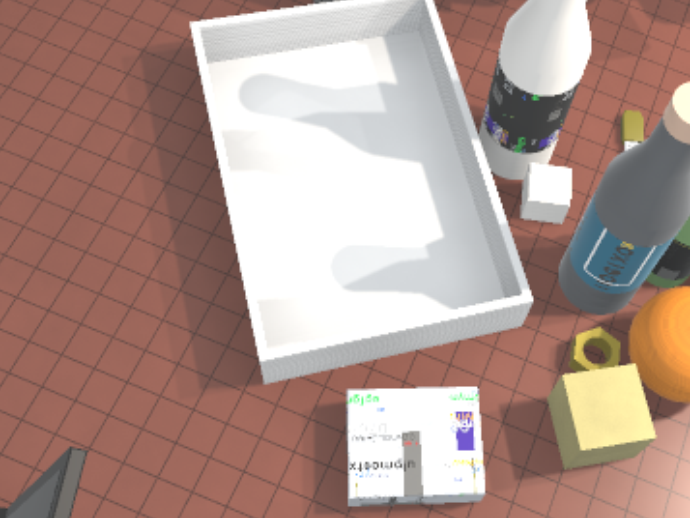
Work out how far the point at (x=416, y=194) is from the camera's viewpoint.
[A] 1433 mm
[B] 5212 mm
[C] 751 mm
[D] 2732 mm
C

What is the depth value of the tray at (x=354, y=184)?
[A] 754 mm
[B] 1340 mm
A

Which one is closer to the lens, the point at (x=28, y=513) or the point at (x=484, y=287), in this image?
[A] the point at (x=484, y=287)
[B] the point at (x=28, y=513)
B

